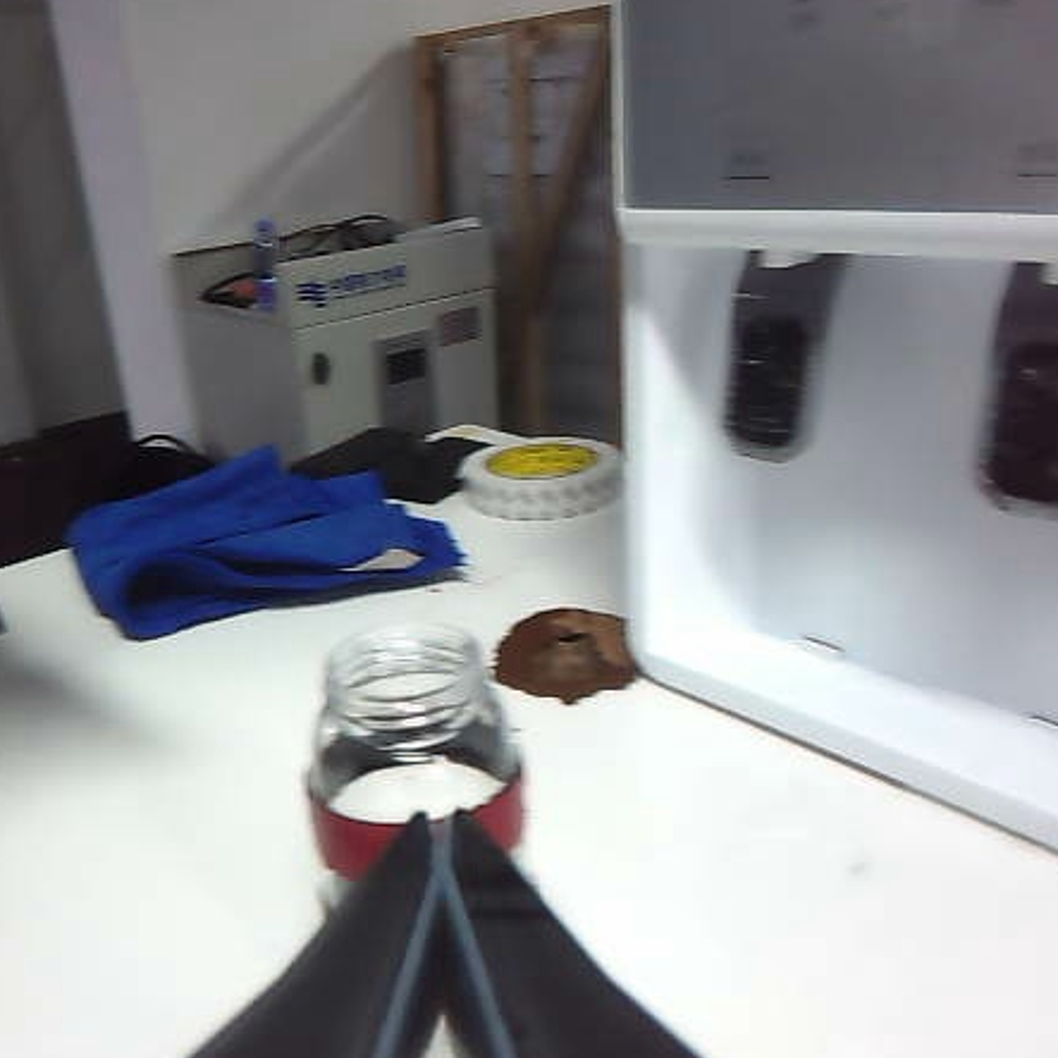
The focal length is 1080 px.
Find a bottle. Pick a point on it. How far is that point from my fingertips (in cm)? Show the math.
Where the fingertips would meet: pixel (318, 977), depth ≈ 9.6 cm
Bottle: pixel (414, 736), depth ≈ 29.6 cm
Forward = object depth - fingertip depth = 29.6 - 9.6 = 20.0 cm
Right of the fingertips ≈ 0.7 cm
Down from the fingertips ≈ 1.3 cm
Straight-line distance = √(forward² + right² + down²) = √(20.0² + 0.7² + 1.3²) = 20.1 cm
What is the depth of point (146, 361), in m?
2.391
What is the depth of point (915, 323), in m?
0.400
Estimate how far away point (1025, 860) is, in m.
0.392
